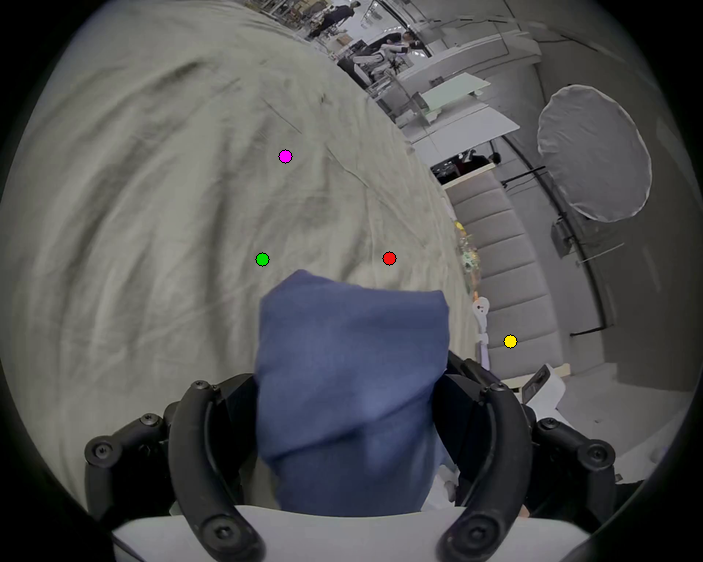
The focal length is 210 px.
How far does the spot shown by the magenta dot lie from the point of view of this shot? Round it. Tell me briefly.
14 cm.
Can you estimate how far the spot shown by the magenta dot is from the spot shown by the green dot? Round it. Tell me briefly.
Looks like 9 cm.
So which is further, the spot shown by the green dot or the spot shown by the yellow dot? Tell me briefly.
Probably the spot shown by the yellow dot.
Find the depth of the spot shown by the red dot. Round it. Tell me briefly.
The spot shown by the red dot sits about 23 cm away.
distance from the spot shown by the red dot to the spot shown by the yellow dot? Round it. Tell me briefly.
Roughly 84 cm in a straight line.
